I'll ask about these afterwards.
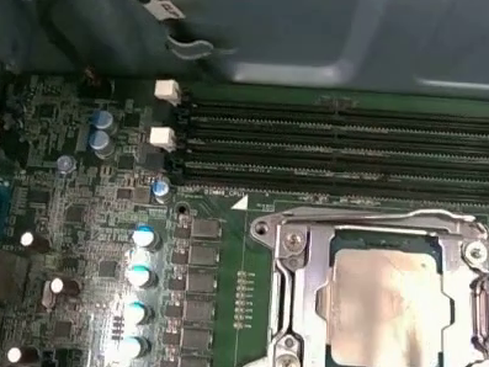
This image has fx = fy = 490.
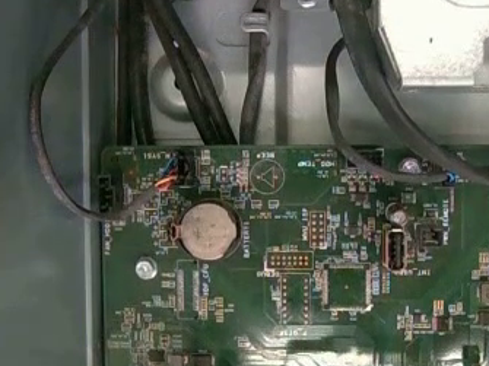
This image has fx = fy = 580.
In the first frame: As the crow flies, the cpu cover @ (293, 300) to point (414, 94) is 4in.
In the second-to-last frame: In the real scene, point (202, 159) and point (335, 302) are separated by 3in, point to point.
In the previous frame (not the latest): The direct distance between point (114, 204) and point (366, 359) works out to 4in.
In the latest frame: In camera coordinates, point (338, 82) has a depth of 9in.
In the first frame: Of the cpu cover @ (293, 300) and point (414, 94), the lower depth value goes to the cpu cover @ (293, 300).
